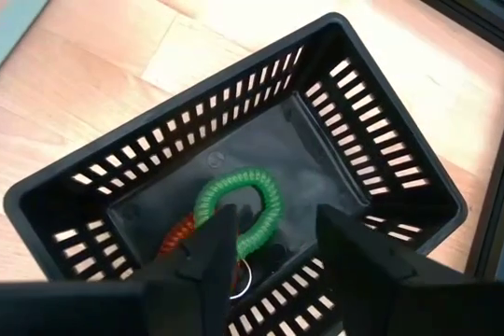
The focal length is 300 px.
Input: Estimate the sideways and vertical offset of the black slotted basket seen at (77, 188) from the gripper's line of sight. (Unit: mm)
Output: left 82 millimetres, up 4 millimetres
Input: what's the forward distance to the black slotted basket seen at (77, 188) from the fingertips along the approach axis
(Unit: mm)
Output: ~16 millimetres
